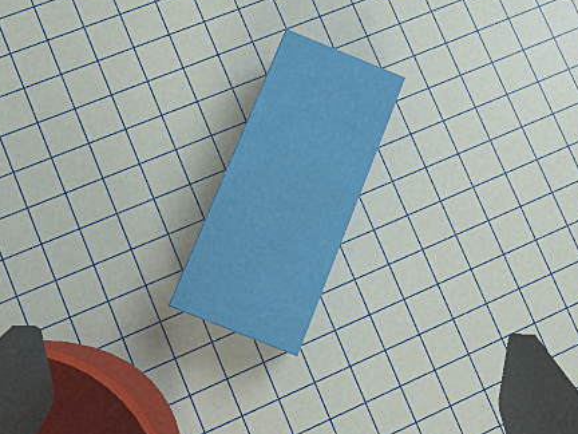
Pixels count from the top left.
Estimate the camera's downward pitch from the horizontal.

84°

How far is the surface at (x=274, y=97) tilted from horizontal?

0°

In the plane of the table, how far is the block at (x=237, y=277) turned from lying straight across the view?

68°

